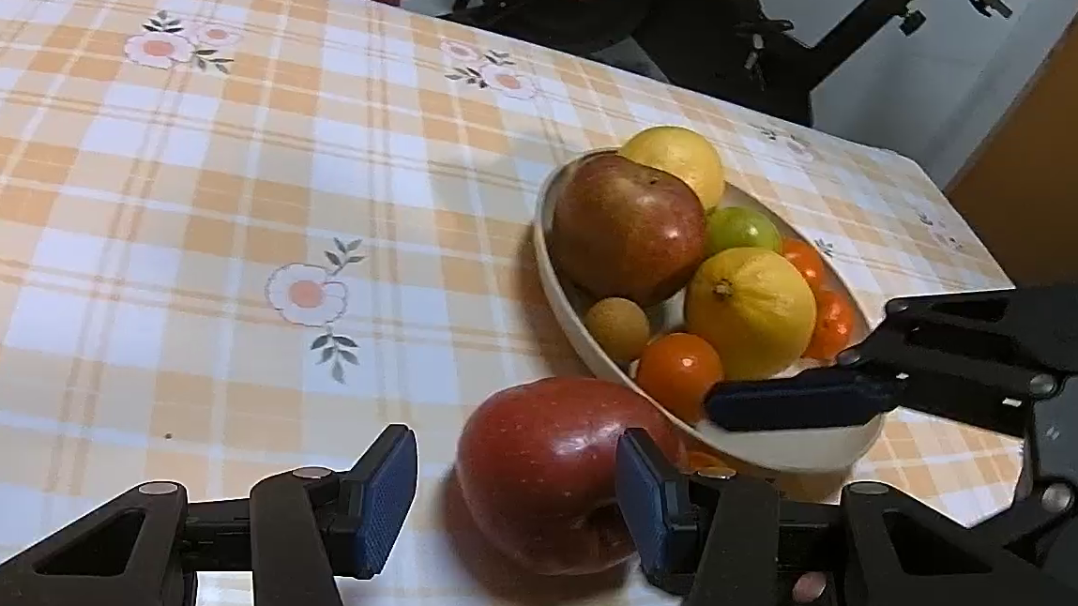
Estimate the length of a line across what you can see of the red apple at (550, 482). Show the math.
Real span ≈ 5.6 cm
Edges: (514, 560), (599, 380)
Span in pixels = √((599 - 514)² + (560 - 380)²) = 199 px
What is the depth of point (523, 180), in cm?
35.7
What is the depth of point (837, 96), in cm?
143.7
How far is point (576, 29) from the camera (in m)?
1.420
